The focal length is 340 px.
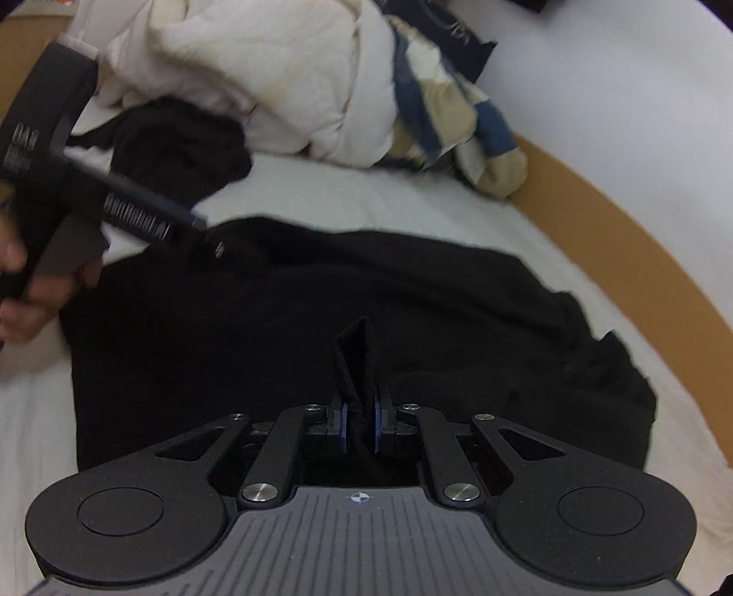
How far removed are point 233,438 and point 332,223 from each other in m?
0.357

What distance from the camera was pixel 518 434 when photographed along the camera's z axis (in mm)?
80

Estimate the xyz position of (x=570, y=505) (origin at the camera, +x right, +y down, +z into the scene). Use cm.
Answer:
(3.7, 3.4, 4.7)

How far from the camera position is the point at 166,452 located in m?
0.066

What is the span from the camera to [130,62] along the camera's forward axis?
0.295m

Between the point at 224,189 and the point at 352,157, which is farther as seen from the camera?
the point at 352,157

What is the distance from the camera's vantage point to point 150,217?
14.8 centimetres

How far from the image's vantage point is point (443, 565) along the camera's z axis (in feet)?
0.126

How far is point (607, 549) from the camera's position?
0.112 feet

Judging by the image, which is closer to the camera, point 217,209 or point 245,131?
point 217,209

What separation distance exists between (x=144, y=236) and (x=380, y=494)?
16.9 cm

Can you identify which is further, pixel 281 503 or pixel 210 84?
pixel 210 84

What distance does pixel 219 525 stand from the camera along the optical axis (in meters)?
0.045

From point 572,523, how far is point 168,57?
570 millimetres

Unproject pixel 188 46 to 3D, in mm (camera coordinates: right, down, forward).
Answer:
(-243, -369, 322)

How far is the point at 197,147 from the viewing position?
398 millimetres

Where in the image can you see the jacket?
(274, 321)
